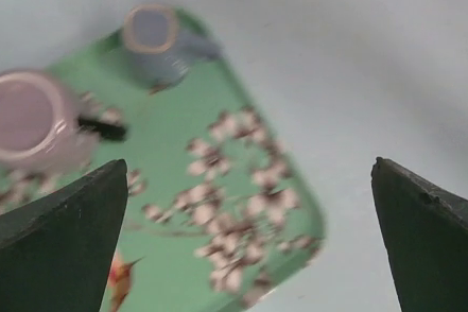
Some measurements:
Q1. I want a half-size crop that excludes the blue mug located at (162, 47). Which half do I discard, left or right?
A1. left

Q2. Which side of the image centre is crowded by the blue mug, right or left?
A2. left

